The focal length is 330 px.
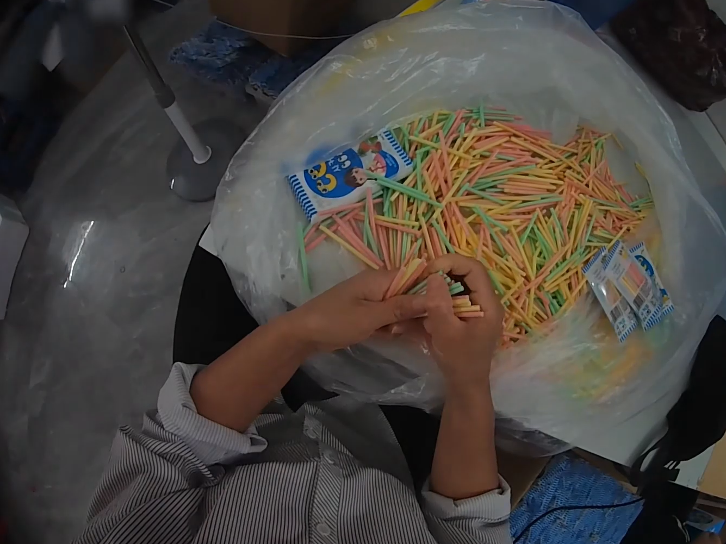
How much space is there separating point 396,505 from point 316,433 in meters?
0.123

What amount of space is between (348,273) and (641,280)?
346 millimetres

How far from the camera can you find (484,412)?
0.250 meters

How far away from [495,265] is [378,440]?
0.271 m

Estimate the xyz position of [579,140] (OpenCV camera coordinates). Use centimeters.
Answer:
(26.7, -18.0, 34.0)

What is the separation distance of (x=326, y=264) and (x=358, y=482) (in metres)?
0.205

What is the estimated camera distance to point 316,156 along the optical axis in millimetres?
293

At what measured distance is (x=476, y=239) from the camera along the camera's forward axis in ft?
0.974

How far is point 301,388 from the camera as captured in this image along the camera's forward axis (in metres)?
0.445

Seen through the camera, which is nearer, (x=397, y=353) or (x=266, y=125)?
(x=266, y=125)

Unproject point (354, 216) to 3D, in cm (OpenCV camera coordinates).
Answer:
(-0.8, -5.0, 29.7)

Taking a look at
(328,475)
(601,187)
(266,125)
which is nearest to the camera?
(266,125)

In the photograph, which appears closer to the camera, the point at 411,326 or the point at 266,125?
the point at 266,125

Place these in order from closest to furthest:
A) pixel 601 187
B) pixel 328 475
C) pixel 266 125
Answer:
pixel 266 125 → pixel 328 475 → pixel 601 187

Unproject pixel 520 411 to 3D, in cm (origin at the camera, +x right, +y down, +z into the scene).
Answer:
(15.7, 14.4, 29.3)

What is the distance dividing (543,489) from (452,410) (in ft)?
1.071

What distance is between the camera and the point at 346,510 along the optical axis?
0.238 meters

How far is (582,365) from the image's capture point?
29.7cm

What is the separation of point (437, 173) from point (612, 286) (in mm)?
240

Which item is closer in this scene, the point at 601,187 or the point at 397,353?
the point at 397,353

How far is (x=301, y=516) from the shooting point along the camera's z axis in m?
0.219

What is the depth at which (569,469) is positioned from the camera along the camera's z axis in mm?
400

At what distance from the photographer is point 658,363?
0.294 m
